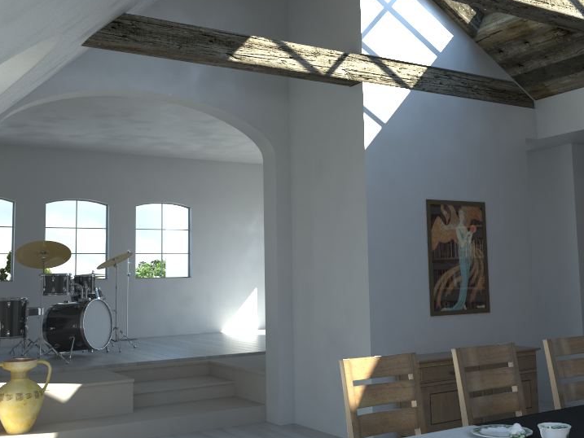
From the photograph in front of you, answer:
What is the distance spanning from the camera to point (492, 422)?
322 centimetres

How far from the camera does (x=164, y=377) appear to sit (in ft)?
26.8

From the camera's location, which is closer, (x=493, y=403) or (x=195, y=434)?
(x=493, y=403)

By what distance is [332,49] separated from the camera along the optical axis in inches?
262

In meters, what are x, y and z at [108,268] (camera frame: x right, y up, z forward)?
(-2.87, -0.77, 11.49)

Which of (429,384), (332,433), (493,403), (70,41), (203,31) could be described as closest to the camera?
(493,403)

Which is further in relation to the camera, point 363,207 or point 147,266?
point 147,266

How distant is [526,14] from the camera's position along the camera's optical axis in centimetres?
466

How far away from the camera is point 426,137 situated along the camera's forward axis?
21.5 ft

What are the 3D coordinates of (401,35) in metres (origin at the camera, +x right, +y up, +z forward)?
(0.99, 1.67, 6.50)

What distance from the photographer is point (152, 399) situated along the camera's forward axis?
291 inches

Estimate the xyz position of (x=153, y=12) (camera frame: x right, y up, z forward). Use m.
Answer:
(-1.27, 1.90, 6.66)

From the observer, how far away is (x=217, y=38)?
5570mm

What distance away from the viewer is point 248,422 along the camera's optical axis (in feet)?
23.3

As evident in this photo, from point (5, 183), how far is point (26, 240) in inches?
35.1

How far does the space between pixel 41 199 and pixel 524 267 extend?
24.0 ft

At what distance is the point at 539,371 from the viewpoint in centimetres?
792

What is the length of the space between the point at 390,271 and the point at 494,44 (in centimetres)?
251

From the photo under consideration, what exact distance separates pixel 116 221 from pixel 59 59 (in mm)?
6837

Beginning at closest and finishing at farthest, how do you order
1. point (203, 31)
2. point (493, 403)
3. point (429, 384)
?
point (493, 403), point (203, 31), point (429, 384)

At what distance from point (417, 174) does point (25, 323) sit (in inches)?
200

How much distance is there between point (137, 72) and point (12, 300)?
139 inches

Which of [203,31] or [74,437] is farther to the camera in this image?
[74,437]
